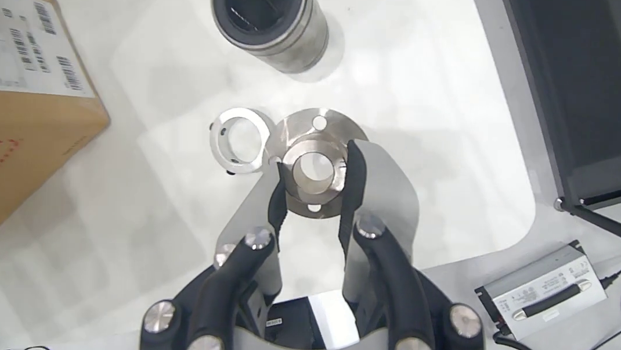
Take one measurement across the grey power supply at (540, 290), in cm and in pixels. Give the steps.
Actual size ≈ 14.1 cm
Opposite edges: (528, 265), (554, 319)
Apparent size = √((554 - 528)² + (319 - 265)²) = 60 px
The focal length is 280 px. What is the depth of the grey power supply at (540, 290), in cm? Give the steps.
Distance from the camera = focal length · actual size / apparent size = 280 · 14.1 / 60 = 65.8 cm
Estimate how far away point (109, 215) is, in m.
0.265
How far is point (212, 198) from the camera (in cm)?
23.7
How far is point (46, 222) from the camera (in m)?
0.285
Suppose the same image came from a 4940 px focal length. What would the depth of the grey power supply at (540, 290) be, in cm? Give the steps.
Distance from the camera = focal length · actual size / apparent size = 4940 · 14.1 / 60 = 1160.9 cm
